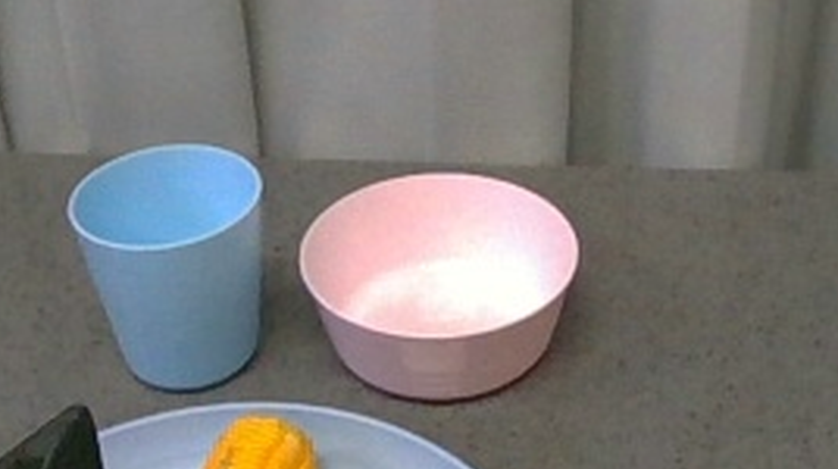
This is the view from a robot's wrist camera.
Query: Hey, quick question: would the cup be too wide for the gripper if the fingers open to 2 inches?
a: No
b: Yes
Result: b
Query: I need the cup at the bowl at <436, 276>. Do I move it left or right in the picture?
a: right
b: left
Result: a
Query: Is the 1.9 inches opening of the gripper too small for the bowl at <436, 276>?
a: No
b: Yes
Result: b
